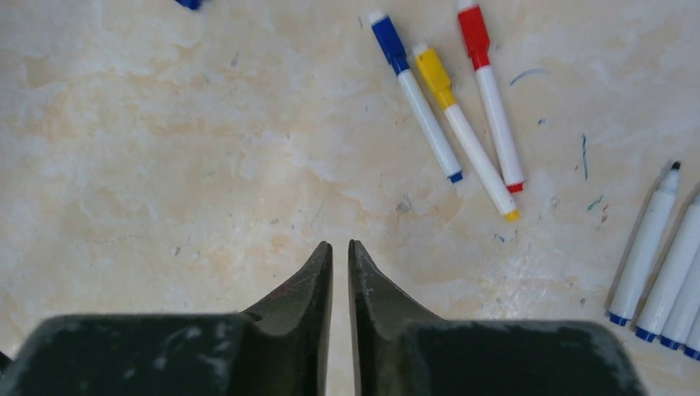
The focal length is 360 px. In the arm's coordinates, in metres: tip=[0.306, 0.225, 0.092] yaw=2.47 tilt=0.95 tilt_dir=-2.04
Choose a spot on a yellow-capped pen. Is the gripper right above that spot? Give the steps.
Yellow-capped pen: pixel (431, 68)
Spot straight below the gripper: (376, 239)
Offset right in the picture ~ 0.035 m
Offset up in the picture ~ 0.097 m
Picture right, in the arm's axes = (cos(yaw), sin(yaw)) = (cos(2.47), sin(2.47)) = (-0.783, 0.622)
Picture up, in the arm's axes = (-sin(yaw), cos(yaw)) = (-0.622, -0.783)
Move = offset right * picture right + offset up * picture up = 0.035 * (-0.783, 0.622) + 0.097 * (-0.622, -0.783) = (-0.088, -0.054) m
Goal = tip + move = (0.306, 0.225) + (-0.088, -0.054) = (0.218, 0.171) m
Distance to move = sqrt((-0.088)**2 + (-0.054)**2) = 0.103 m
Lined up (within 0.02 m)? 0.103 >= 0.02, so no
